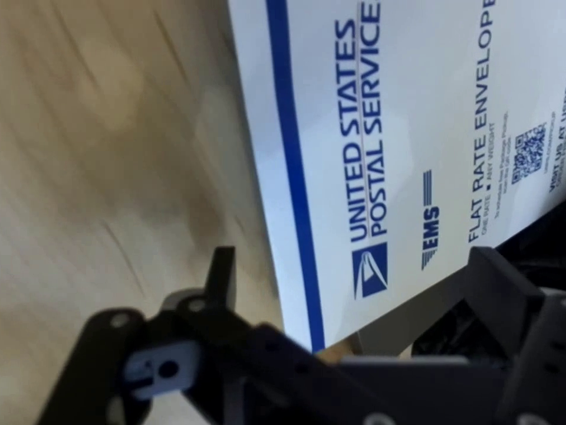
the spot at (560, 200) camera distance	243 millimeters
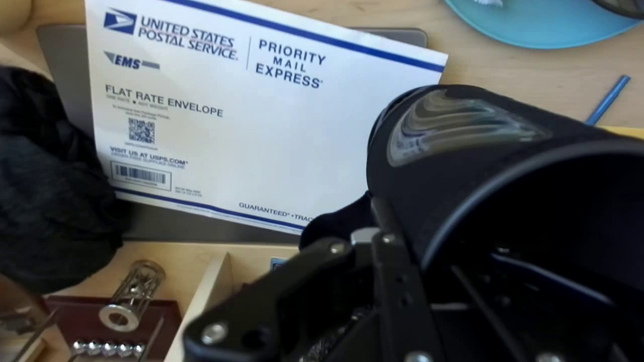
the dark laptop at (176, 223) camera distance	451 millimeters
